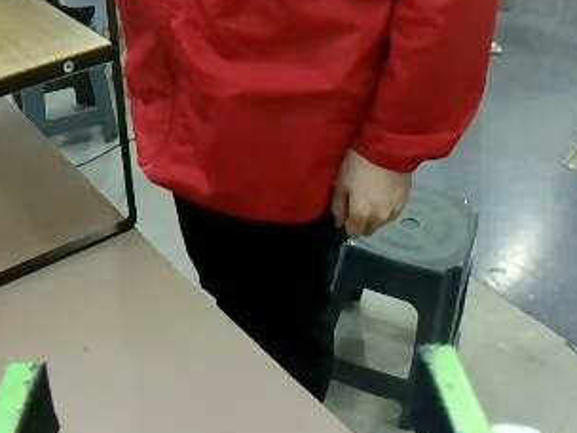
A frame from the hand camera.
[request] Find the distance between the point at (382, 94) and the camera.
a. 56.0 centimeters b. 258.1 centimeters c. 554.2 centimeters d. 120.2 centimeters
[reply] a.
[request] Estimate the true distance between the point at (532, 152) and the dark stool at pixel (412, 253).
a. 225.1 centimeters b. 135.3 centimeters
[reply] b.
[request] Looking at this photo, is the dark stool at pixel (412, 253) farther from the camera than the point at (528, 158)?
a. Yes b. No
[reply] b.
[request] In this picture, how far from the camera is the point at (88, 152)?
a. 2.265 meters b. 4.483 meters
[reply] a.
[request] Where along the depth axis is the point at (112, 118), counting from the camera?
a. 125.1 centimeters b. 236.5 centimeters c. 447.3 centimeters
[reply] b.
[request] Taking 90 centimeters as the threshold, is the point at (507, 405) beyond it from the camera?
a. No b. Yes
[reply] b.
